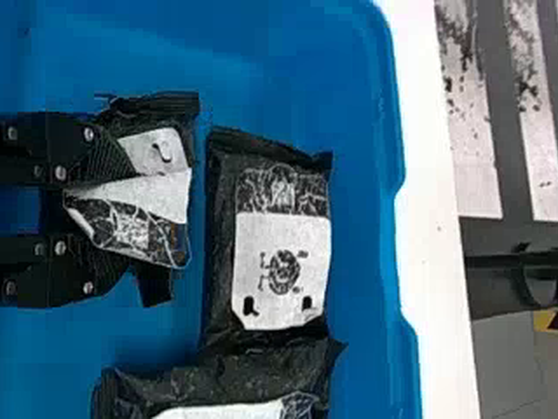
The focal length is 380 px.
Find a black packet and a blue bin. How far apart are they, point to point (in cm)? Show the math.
Black packet: pixel (248, 383), depth ≈ 19.4 cm
Blue bin: pixel (285, 61), depth ≈ 26.2 cm
Offset across the image ≈ 19.3 cm
Depth offset = 26.2 − 19.4 = 6.8 cm
Straight-line distance = √(offset across the image² + depth offset²) = √(19.3² + 6.8²) = 20.5 cm
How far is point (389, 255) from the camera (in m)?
0.224
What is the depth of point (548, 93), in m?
2.333
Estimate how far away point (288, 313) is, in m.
0.217
